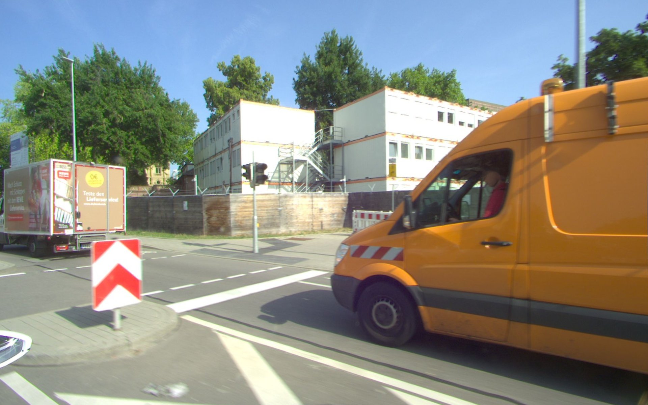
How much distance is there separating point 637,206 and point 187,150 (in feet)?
263

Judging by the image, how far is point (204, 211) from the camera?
16.7m

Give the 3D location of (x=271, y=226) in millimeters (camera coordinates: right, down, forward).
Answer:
(-2737, 887, 17215)

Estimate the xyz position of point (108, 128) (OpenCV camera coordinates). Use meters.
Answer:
(-18.69, -6.71, 28.65)

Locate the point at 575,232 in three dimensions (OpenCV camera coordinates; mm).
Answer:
(2099, 188, 2765)

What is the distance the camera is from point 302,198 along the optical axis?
18093 millimetres

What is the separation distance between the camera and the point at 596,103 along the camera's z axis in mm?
2810

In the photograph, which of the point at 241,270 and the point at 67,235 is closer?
the point at 241,270

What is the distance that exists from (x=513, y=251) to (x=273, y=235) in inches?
536

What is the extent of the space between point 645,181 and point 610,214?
32 centimetres

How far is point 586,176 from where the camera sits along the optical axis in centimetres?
277

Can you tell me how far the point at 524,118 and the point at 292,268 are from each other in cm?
687

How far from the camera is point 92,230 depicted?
10.6 meters

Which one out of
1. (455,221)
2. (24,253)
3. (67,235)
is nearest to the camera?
(455,221)

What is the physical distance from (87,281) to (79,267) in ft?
7.35

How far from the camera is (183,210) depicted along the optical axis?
1776cm

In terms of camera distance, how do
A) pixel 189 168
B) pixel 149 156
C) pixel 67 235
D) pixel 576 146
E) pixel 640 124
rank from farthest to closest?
pixel 189 168
pixel 149 156
pixel 67 235
pixel 576 146
pixel 640 124

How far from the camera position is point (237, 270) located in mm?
8650

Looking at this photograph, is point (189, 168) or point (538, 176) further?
point (189, 168)

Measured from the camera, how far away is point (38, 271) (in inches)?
327

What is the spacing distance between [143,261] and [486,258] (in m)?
3.98

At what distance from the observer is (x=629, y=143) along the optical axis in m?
2.65

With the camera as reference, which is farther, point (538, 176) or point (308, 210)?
point (308, 210)
